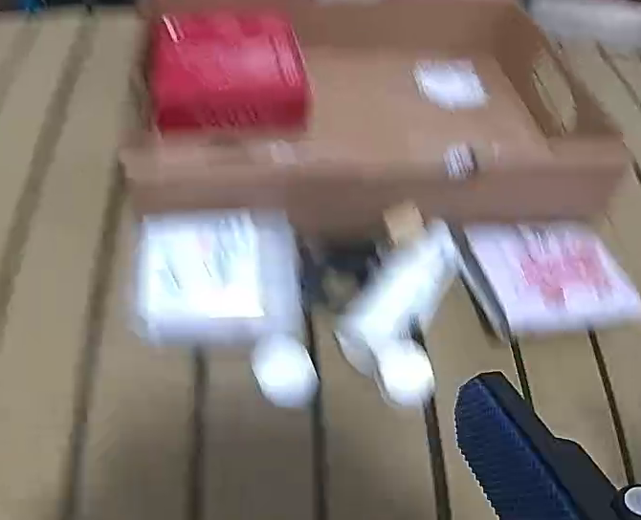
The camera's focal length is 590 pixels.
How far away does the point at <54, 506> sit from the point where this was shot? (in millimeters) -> Roughly 242 millimeters.
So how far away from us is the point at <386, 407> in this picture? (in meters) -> Roughly 0.299 meters.
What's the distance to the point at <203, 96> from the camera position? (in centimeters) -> Roughly 37.5 centimeters.
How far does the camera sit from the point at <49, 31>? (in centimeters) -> Roughly 47.1 centimeters.
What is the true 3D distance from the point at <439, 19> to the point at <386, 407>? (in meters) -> Roughly 0.337 meters.
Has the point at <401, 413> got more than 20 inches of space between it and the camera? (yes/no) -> No.
